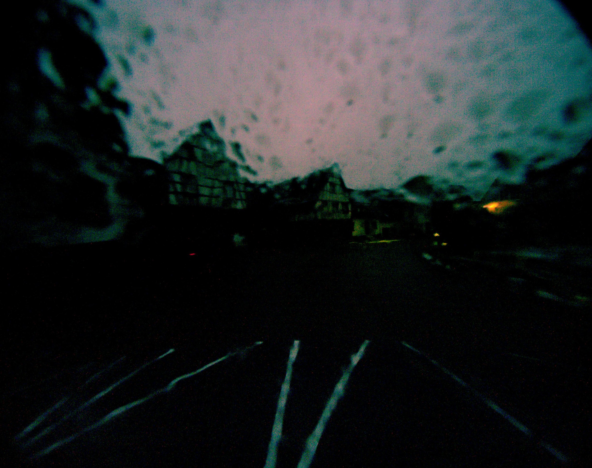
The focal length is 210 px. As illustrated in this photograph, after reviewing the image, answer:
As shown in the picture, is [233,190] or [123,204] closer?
[123,204]

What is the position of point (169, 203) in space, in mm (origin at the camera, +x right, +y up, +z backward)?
(-9274, 2364, -15111)

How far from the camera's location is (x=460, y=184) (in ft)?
150

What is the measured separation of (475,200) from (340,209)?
3365 cm

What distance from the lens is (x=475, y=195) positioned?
42.7 metres

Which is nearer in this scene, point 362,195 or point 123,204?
point 123,204

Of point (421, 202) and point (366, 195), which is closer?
point (366, 195)

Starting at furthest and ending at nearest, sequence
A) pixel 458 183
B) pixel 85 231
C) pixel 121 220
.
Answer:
pixel 458 183 → pixel 121 220 → pixel 85 231

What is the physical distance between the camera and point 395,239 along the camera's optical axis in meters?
31.9

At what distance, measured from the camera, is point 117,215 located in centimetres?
930

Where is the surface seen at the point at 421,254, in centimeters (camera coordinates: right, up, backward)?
(869, -129, -1454)

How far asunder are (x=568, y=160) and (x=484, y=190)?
36.0ft

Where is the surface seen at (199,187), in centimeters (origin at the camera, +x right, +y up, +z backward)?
(-782, 392, -1660)

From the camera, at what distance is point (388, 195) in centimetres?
4793

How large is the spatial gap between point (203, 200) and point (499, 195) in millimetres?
27291

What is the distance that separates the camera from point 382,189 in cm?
4873

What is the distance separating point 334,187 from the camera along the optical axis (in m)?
24.2

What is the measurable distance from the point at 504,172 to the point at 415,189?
80.1 feet

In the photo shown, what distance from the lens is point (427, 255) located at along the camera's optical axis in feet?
44.2

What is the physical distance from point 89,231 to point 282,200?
832 inches

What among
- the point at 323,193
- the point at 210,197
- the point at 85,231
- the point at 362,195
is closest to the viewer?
the point at 85,231

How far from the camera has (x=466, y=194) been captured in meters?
40.7

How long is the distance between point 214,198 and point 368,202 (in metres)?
26.4
